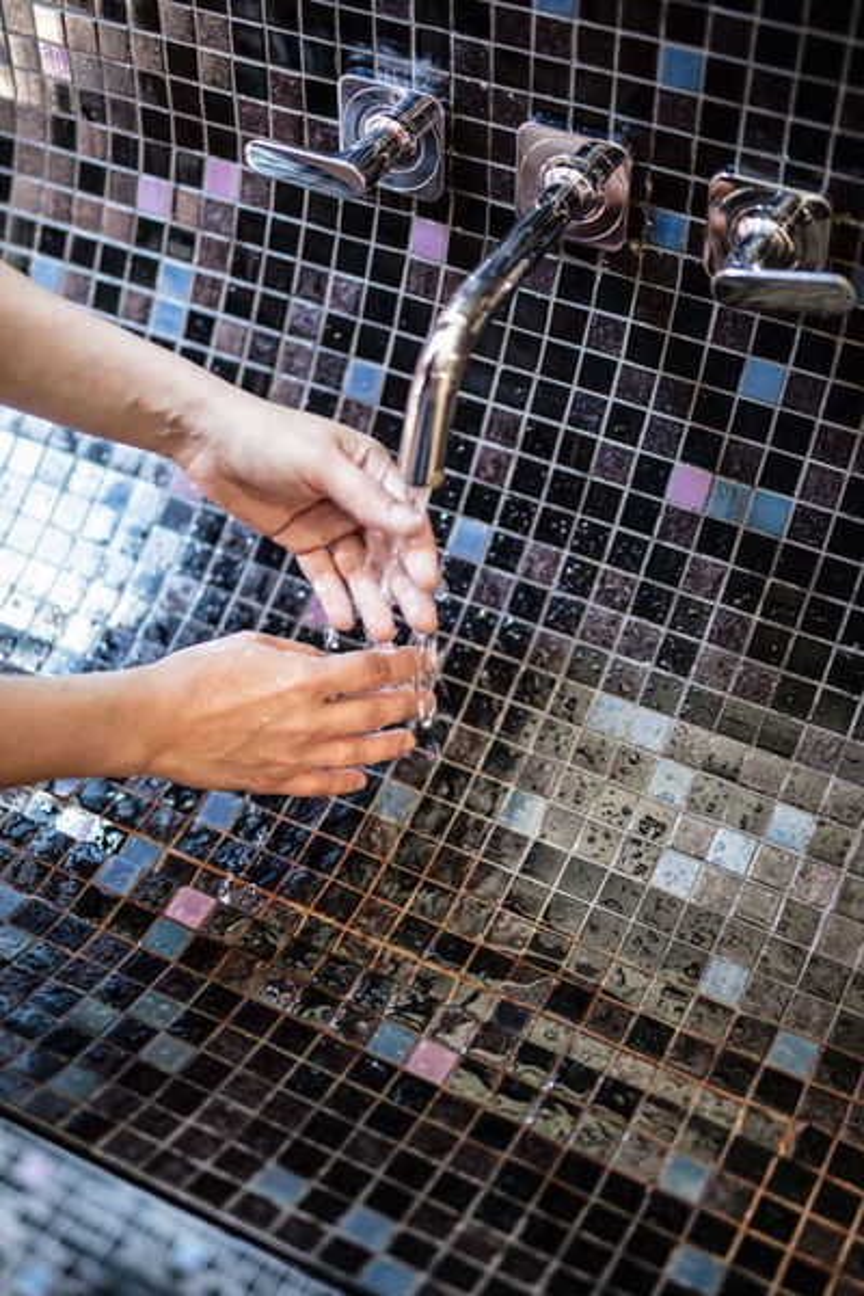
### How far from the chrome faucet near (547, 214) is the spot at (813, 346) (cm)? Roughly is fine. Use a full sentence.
The real-world distance between the spot at (813, 346) and the chrome faucet near (547, 214) is approximately 17 centimeters.

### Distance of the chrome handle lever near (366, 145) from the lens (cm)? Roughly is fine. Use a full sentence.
The distance from the camera to the chrome handle lever near (366, 145) is 100 centimeters.

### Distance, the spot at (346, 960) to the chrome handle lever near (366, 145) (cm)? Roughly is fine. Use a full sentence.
The chrome handle lever near (366, 145) lies at a distance from the spot at (346, 960) of about 45 centimeters.

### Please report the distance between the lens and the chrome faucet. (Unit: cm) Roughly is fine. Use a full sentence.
The z-distance from the camera to the chrome faucet is 96 centimeters.

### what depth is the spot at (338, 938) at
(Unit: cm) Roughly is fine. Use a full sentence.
Seen from the camera, the spot at (338, 938) lies at a depth of 104 centimeters.

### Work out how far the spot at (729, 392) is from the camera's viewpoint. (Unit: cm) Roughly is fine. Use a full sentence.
The distance between the camera and the spot at (729, 392) comes out to 105 centimeters.

